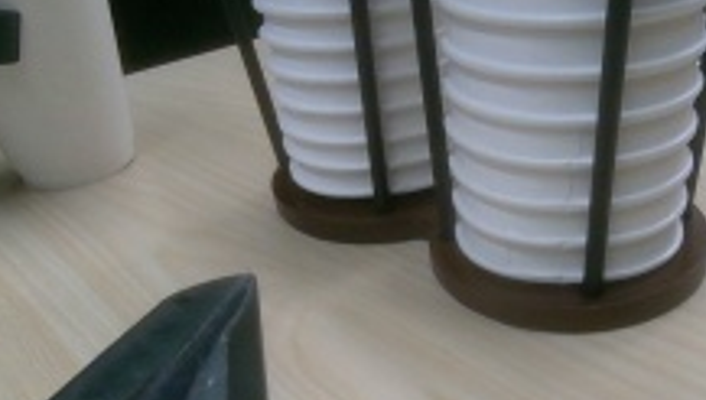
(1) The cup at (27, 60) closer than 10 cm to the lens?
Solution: No.
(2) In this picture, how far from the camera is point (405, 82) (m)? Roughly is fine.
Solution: 0.28 m.
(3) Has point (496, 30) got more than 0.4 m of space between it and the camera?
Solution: No.
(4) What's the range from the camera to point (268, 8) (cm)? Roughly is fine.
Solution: 28 cm.
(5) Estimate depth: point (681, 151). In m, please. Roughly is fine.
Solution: 0.22 m.
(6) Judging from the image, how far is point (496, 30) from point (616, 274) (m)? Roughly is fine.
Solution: 0.09 m.
